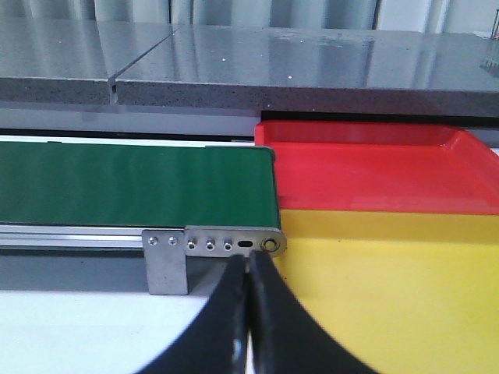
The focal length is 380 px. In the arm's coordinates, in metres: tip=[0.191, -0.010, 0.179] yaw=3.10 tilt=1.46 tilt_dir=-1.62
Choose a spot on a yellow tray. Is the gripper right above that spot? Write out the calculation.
Yellow tray: pixel (401, 286)
Spot straight below the gripper: below the image
Gap right in the image ~ 0.132 m
Gap up in the image ~ 0.174 m
Image right, in the arm's axes = (cos(yaw), sin(yaw)) = (cos(3.10), sin(3.10)) = (-0.999, 0.042)
Image up, in the arm's axes = (-sin(yaw), cos(yaw)) = (-0.042, -0.999)
Move = gap right * image right + gap up * image up = 0.132 * (-0.999, 0.042) + 0.174 * (-0.042, -0.999) = (-0.139, -0.168) m
Target = tip + move = (0.191, -0.010) + (-0.139, -0.168) = (0.052, -0.178) m
Length of the move = sqrt((-0.139)**2 + (-0.168)**2) = 0.218 m
Lined up (within 0.02 m)? 0.218 >= 0.02, so no
